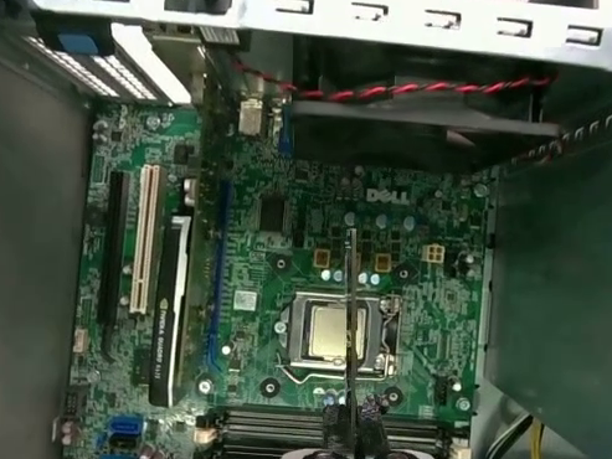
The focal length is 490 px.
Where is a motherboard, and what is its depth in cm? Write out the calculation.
Location: (211, 290)
Edge pixels: (78, 303), (477, 334)
Apparent size = √((477 − 78)² + (334 − 303)²) = 400 px
Actual size ≈ 24.3 cm
Distance from the camera = focal length × actual size ÷ apparent size = 490 × 24.3 ÷ 400 = 29.8 cm
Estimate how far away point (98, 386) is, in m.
0.292
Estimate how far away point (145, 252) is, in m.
0.280
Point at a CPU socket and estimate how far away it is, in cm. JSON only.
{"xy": [315, 315], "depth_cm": 29.4}
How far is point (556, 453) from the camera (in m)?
0.314
